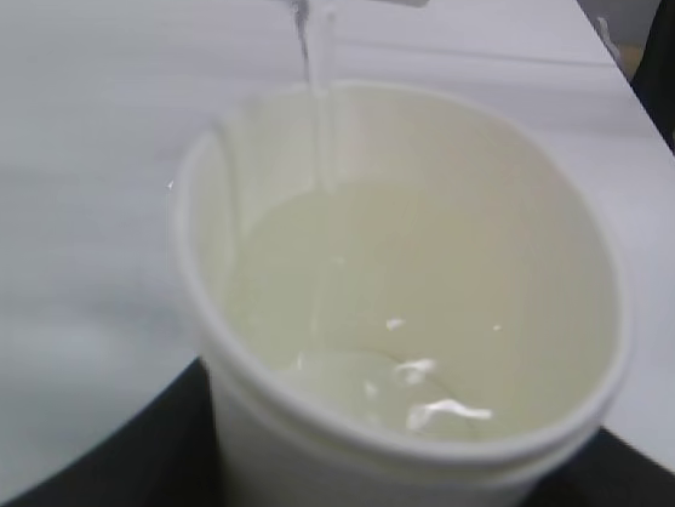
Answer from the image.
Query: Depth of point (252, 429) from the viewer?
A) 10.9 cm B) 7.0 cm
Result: B
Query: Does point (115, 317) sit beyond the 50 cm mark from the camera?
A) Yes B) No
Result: B
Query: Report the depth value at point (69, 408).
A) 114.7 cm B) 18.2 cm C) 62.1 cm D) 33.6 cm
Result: B
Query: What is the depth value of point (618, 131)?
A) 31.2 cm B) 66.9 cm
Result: A
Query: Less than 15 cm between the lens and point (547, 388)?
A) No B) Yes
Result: B
